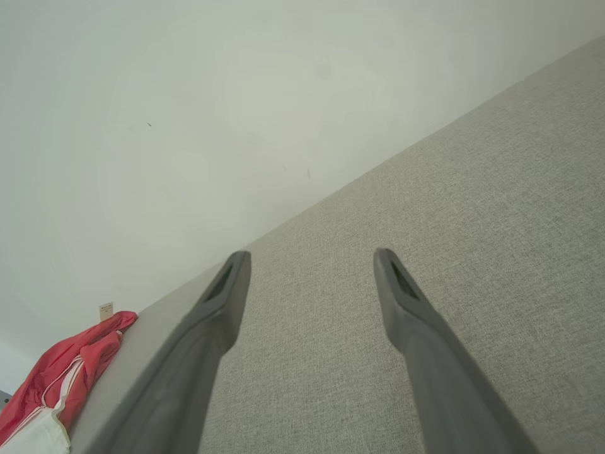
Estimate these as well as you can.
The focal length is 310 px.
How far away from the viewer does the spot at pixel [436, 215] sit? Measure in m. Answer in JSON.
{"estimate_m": 0.263}
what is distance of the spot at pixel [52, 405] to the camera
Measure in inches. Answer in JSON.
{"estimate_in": 17.8}
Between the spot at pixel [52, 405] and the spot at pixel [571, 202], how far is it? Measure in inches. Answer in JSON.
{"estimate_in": 26.4}
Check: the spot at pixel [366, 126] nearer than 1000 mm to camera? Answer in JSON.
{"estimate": true}
